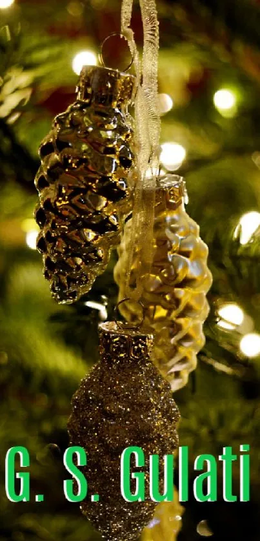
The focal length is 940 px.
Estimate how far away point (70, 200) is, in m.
0.265
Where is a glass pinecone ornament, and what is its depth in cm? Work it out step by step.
Position in the image: (85, 182)
Endpoints: (64, 302), (106, 68)
Span in pixels = sqrt((106 - 64)**2 + (302 - 68)**2) = 238 px
Real span ~ 6.8 cm
Distance from the camera = focal length * real span / span in pixels = 940 * 6.8 / 238 = 26.9 cm
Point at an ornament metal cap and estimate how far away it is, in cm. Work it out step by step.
Position in the image: (125, 339)
Endpoints: (99, 334), (152, 344)
Span in pixels = sqrt((152 - 99)**2 + (344 - 334)**2) = 54 px
Real span ~ 1.6 cm
Distance from the camera = focal length * real span / span in pixels = 940 * 1.6 / 54 = 27.9 cm
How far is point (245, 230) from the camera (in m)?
0.360
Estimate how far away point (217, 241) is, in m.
0.353
